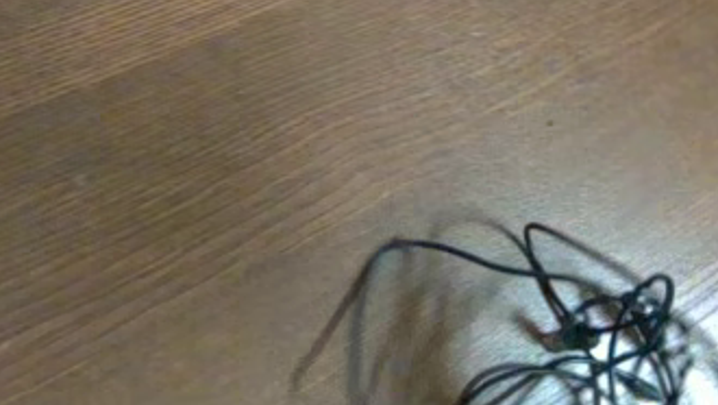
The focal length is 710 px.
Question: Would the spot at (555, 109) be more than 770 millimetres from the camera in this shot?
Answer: nope

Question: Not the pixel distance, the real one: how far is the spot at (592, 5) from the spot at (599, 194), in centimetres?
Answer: Looks like 11.5 centimetres.

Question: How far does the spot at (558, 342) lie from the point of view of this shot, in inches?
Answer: 15.1 inches.

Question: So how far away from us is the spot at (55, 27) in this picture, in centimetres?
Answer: Estimated at 30.9 centimetres.

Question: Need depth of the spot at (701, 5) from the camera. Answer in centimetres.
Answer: Estimated at 45.8 centimetres.

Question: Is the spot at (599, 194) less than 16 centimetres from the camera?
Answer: nope

